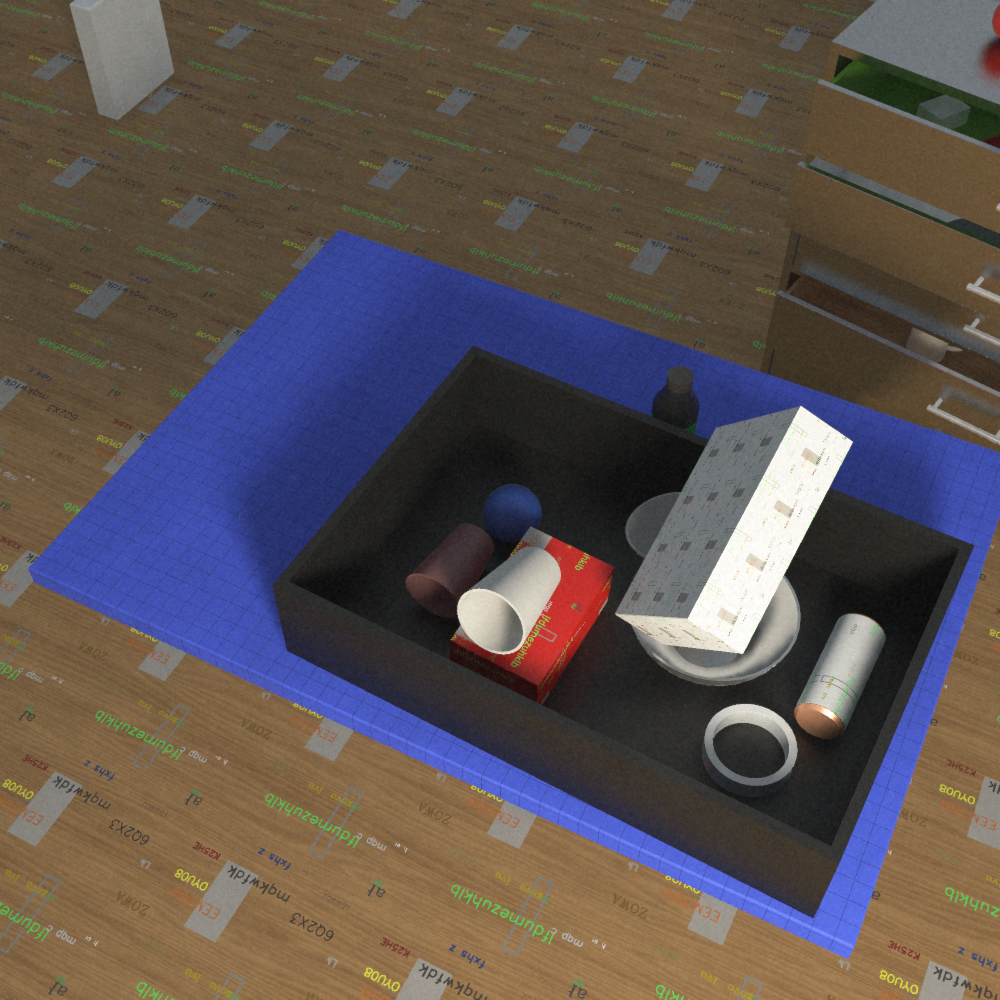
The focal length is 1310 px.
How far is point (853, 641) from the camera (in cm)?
135.8
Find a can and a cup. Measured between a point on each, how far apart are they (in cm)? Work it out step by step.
Can: pixel (840, 676), depth ≈ 133.1 cm
Cup: pixel (451, 570), depth ≈ 140.0 cm
Difference in the image plane ≈ 41.0 cm
Depth difference = 140.0 - 133.1 = 6.9 cm
Total distance = √(difference in the image plane² + depth difference²) = √(41.0² + 6.9²) = 41.6 cm
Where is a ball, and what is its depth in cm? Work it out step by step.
Pixel: (511, 512)
Edge pixels: (488, 529), (535, 495)
Span in the image = √((535 - 488)² + (529 - 495)²) = 58 px
True span ≈ 6.6 cm
Depth = focal length × true span / span in the image = 1310 × 6.6 / 58 = 149.1 cm
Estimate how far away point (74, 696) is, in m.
2.236
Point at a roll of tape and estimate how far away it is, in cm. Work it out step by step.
Pixel: (760, 720)
Edge pixels: (705, 735), (793, 765)
Span in the image = √((793 - 705)² + (765 - 735)²) = 93 px
True span ≈ 9.0 cm
Depth = focal length × true span / span in the image = 1310 × 9.0 / 93 = 126.8 cm
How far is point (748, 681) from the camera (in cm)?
138.9
